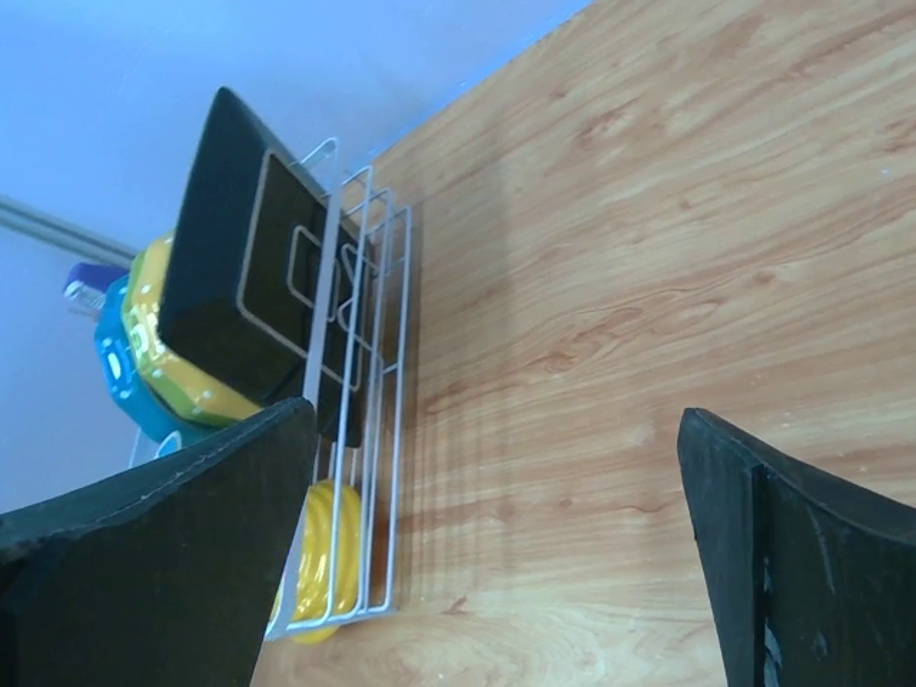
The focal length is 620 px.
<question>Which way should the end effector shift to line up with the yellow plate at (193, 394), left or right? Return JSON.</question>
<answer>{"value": "left"}</answer>
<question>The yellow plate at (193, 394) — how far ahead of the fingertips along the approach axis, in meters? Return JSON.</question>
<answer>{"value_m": 0.191}</answer>
